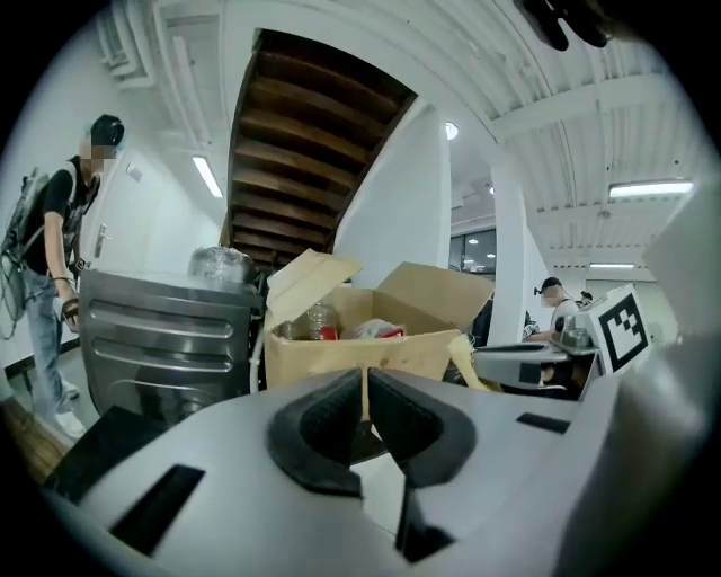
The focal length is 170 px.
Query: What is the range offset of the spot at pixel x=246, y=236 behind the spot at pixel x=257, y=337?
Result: about 4.2 feet
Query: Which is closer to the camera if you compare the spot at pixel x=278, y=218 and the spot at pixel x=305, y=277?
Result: the spot at pixel x=305, y=277
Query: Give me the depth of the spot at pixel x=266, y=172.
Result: about 4.2 feet
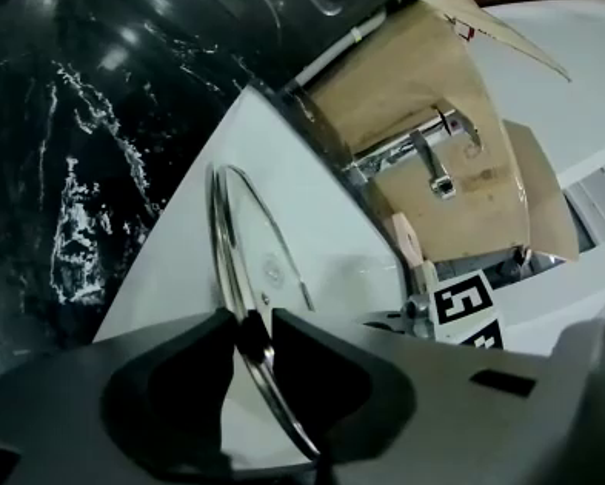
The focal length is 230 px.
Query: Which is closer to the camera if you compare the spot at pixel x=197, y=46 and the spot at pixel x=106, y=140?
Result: the spot at pixel x=106, y=140
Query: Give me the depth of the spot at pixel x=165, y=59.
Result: about 0.3 feet
